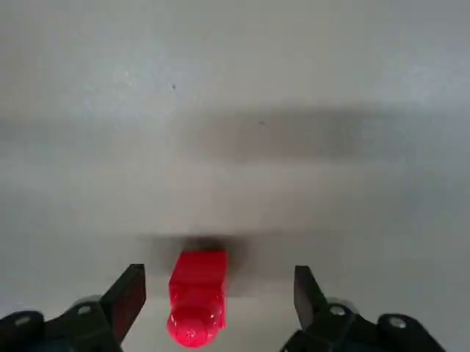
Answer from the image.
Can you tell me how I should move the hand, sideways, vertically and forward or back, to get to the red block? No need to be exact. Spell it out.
left: one centimetre, down: two centimetres, back: two centimetres
